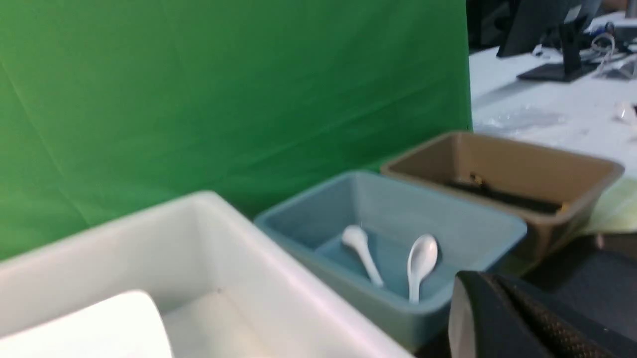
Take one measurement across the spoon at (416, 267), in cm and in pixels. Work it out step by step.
Physical size: about 3.4 cm
Edge pixels: (407, 264), (430, 272)
Apparent size = sqrt((430 - 407)^2 + (272 - 264)^2) = 24 px
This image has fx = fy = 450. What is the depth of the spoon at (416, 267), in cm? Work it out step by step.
Depth = focal length * physical size / apparent size = 450 * 3.4 / 24 = 63.8 cm
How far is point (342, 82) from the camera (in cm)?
69.8
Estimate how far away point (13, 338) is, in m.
0.499
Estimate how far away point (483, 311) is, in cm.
9.5
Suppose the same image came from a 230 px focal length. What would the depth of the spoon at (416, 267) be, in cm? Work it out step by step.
Depth = focal length * physical size / apparent size = 230 * 3.4 / 24 = 32.6 cm
